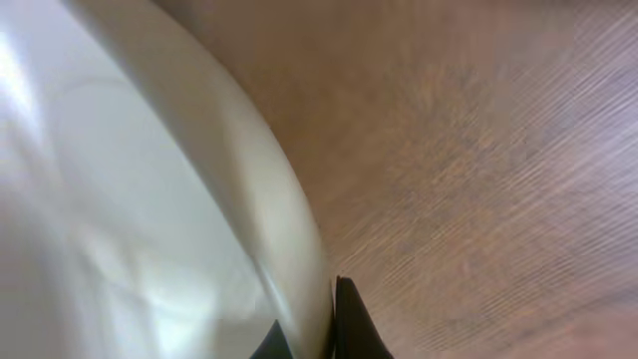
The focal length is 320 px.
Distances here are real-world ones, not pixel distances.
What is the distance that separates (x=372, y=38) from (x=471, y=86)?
0.152 feet

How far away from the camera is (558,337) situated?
0.158 meters

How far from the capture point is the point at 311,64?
15.0 cm

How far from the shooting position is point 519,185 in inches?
5.57

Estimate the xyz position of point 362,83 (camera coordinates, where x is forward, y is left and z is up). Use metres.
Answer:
(0.146, -0.021, 0.043)

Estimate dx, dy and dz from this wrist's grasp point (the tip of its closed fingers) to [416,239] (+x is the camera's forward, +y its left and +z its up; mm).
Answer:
(68, -50, 4)

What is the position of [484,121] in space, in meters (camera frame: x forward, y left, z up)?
(0.137, -0.072, 0.024)

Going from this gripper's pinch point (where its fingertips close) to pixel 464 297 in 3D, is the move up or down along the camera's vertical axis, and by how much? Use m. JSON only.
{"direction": "down", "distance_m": 0.026}

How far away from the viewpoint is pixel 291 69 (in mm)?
153

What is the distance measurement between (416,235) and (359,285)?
44 mm

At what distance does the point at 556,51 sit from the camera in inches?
4.84

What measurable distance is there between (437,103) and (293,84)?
2.61 inches

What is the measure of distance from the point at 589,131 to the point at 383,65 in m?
0.087

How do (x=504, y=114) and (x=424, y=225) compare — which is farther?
(x=424, y=225)

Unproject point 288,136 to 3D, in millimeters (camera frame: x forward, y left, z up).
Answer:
(164, 14, 21)

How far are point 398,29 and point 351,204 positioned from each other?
84 millimetres

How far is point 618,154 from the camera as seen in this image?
0.128 meters

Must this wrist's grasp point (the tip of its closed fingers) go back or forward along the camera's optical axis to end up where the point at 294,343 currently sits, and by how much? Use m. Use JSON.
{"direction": "back", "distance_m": 0.033}

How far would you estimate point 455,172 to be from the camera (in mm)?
147

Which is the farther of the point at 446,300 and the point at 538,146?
the point at 446,300

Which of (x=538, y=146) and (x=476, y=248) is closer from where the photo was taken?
(x=538, y=146)

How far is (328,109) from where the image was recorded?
154 millimetres

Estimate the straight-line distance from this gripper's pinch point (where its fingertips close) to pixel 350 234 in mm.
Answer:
79

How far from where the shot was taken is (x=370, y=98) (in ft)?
0.484
